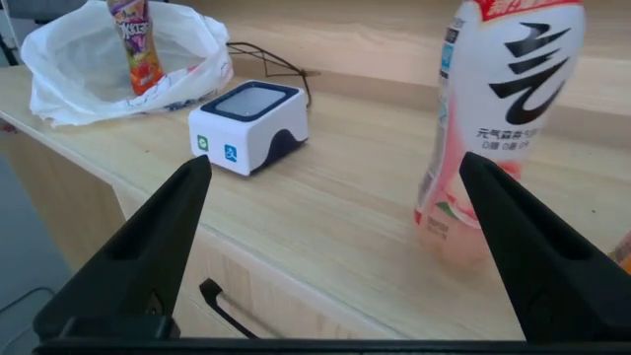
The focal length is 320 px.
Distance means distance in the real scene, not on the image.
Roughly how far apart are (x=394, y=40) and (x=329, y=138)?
30.6 centimetres

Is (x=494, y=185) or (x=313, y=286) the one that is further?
(x=313, y=286)

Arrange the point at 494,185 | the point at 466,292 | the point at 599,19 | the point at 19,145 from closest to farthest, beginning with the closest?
the point at 494,185 → the point at 466,292 → the point at 599,19 → the point at 19,145

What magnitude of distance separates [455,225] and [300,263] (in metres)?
0.118

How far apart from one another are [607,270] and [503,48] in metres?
0.122

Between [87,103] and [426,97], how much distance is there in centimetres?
57.4

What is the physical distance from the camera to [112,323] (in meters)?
0.060

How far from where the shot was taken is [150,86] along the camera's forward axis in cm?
61.0

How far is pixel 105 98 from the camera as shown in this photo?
60.3 centimetres

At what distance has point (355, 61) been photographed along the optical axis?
2.241 feet

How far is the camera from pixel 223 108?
1.216 feet

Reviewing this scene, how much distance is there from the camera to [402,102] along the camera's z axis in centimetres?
55.3

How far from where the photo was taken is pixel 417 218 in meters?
0.245

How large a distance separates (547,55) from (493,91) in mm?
27

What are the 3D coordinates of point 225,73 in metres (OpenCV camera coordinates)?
(-0.166, -0.193, 0.591)

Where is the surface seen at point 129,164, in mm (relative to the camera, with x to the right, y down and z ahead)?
(-230, -18, 396)

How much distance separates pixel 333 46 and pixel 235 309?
1.862 ft

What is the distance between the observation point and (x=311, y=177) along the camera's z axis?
0.355 meters

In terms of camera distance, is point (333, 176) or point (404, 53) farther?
point (404, 53)

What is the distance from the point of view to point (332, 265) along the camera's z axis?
25.0 centimetres

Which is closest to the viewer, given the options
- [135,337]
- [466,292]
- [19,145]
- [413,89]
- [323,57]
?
[135,337]

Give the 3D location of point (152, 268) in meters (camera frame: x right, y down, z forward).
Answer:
(-0.038, 0.021, 0.075)

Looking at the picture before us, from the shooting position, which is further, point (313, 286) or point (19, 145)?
point (19, 145)
